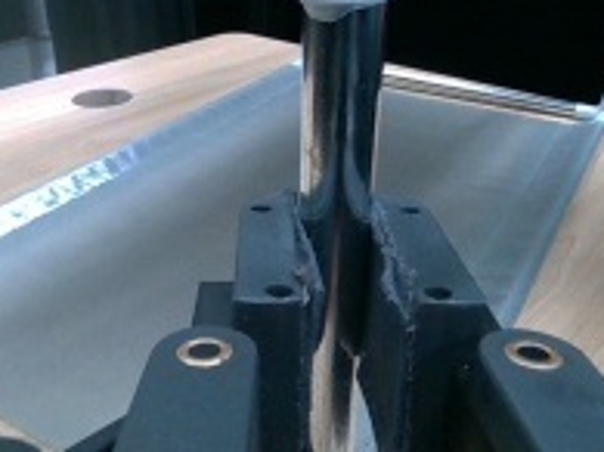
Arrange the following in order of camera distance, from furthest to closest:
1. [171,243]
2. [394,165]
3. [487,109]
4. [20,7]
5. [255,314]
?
[20,7]
[487,109]
[394,165]
[171,243]
[255,314]

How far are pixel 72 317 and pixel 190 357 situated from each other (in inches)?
9.43

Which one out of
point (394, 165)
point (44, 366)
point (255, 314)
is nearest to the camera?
point (255, 314)

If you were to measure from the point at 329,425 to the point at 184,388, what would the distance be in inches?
1.62

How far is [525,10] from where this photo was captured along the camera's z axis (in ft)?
3.298

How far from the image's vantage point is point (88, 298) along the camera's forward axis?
0.306m

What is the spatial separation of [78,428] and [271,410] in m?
0.180

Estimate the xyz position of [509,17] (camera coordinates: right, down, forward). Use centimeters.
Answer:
(31.1, -31.5, 102.1)

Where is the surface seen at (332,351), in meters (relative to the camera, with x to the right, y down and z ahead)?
(0.004, 0.019, 0.100)

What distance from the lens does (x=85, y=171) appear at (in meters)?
0.426

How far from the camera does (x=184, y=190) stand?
0.408m

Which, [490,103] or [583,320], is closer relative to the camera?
[583,320]

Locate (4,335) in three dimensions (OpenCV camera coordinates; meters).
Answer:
(-0.127, 0.047, 0.280)

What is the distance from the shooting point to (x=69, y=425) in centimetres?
23.8

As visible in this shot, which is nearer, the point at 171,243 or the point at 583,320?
the point at 583,320

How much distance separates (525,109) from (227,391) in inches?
21.25

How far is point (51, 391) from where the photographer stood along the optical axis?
0.252m

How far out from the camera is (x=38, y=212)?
0.377 metres

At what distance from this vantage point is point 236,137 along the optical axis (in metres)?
0.485

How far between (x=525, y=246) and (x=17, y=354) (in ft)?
0.838

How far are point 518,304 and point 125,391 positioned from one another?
0.179 metres

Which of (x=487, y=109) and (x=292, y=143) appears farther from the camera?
(x=487, y=109)

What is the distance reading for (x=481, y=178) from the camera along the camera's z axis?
1.434 ft
